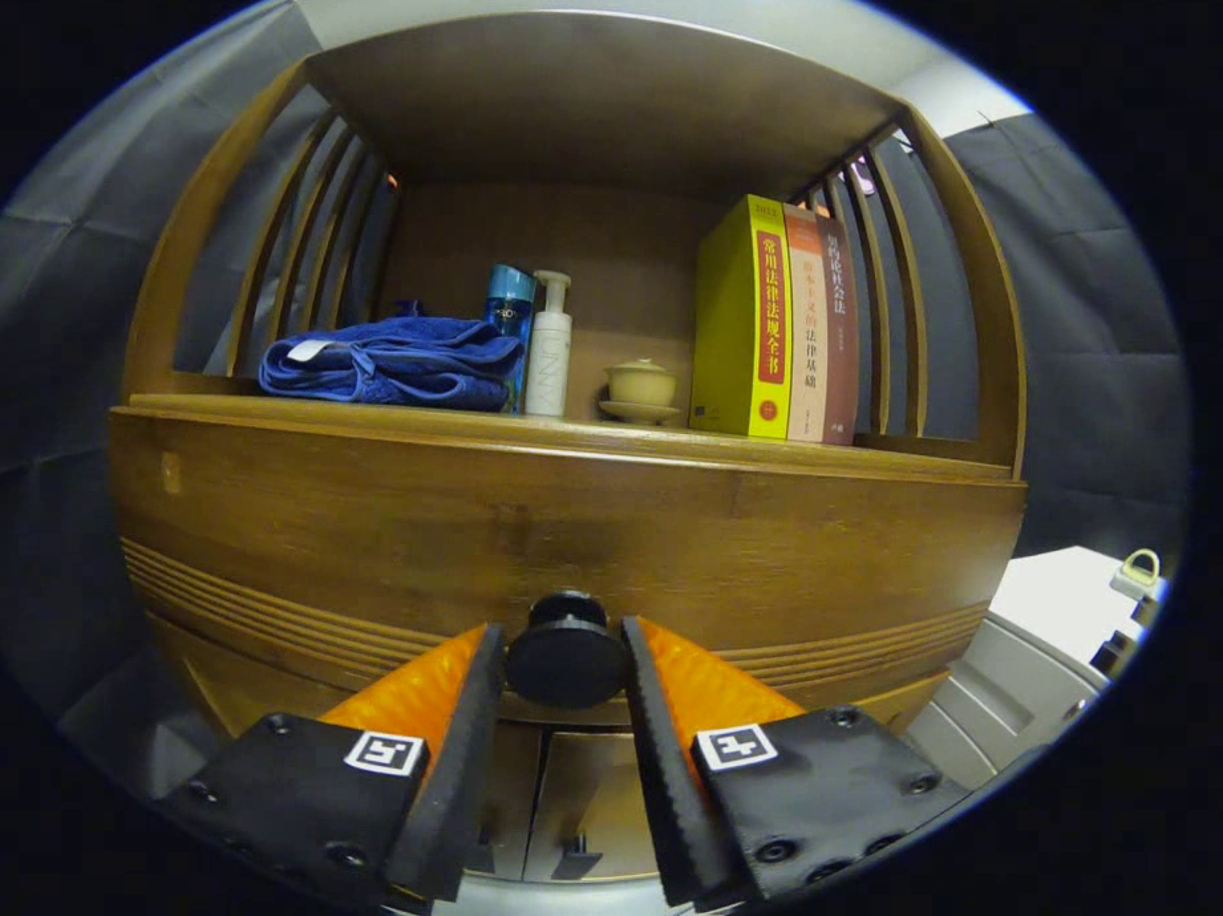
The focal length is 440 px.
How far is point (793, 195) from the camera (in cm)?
44.4
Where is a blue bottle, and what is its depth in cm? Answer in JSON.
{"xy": [511, 294], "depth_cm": 45.1}
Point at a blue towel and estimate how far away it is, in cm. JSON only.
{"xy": [410, 360], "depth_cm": 26.3}
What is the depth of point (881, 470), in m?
0.153
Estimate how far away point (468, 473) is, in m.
0.152
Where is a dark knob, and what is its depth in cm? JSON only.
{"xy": [565, 665], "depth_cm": 11.6}
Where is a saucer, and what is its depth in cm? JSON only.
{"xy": [640, 413], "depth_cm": 45.0}
